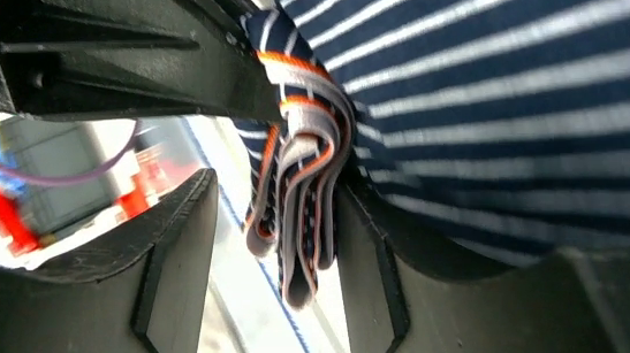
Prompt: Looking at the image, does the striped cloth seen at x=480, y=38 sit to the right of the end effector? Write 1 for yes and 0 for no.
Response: 1

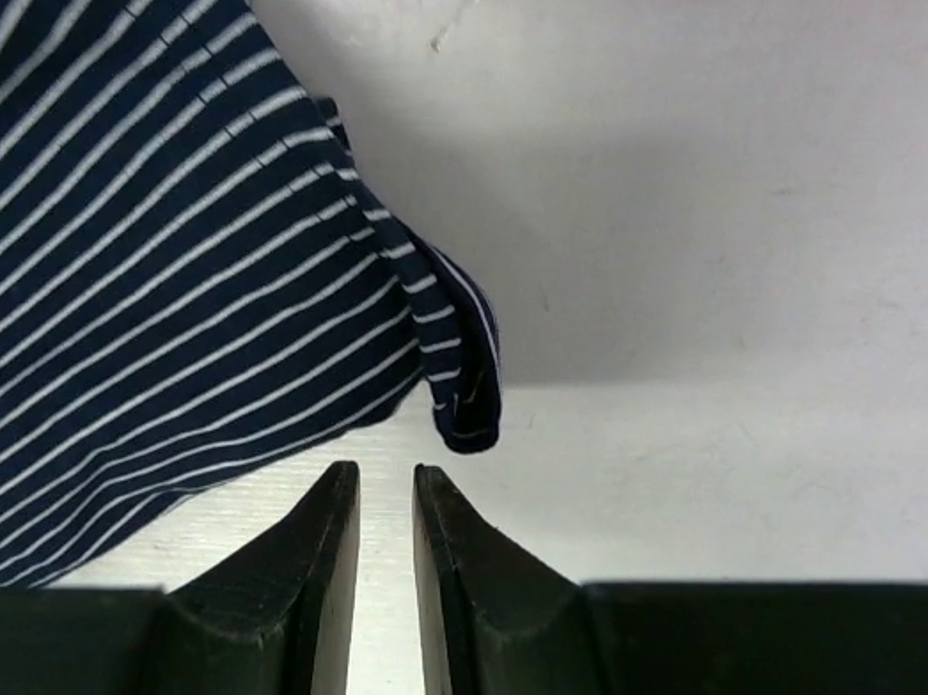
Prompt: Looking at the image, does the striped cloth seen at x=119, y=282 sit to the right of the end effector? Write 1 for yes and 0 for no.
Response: 0

